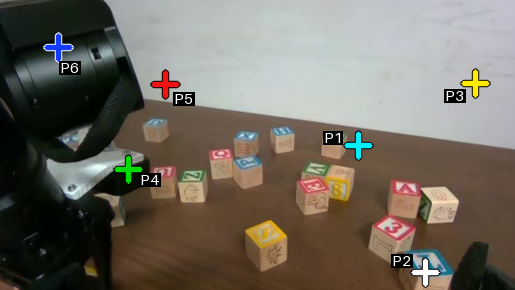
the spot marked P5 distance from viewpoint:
76 cm
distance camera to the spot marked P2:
28 cm
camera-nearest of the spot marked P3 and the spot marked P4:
The spot marked P4
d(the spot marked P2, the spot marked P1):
30 cm
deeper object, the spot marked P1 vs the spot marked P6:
The spot marked P1
